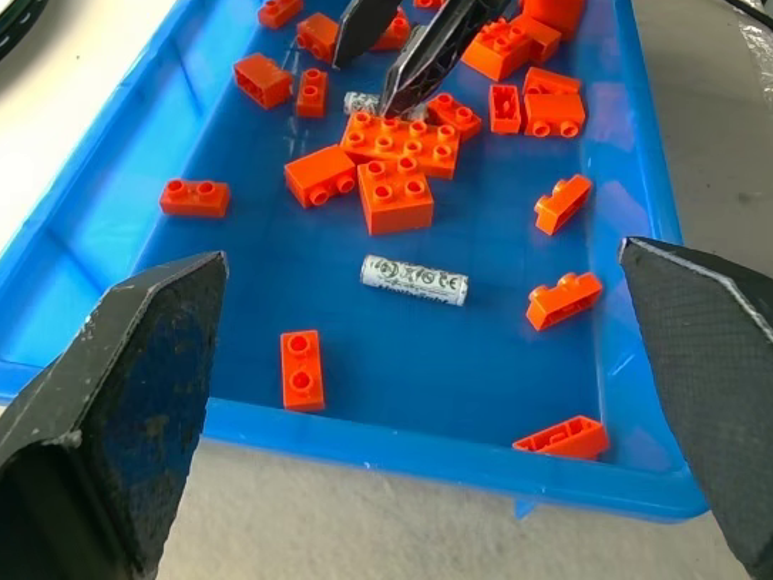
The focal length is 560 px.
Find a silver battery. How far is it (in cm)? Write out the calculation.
Location: (413, 280)
Edges: (361, 267), (467, 292)
Apparent size = √((467 − 361)² + (292 − 267)²) = 109 px
Real size ≈ 4.5 cm
Depth = focal length × real size / apparent size = 560 × 4.5 / 109 = 23.1 cm
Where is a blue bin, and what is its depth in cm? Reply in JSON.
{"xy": [433, 384], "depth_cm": 21.8}
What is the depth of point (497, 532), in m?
0.194
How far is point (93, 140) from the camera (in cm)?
21.4
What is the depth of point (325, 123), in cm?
30.2
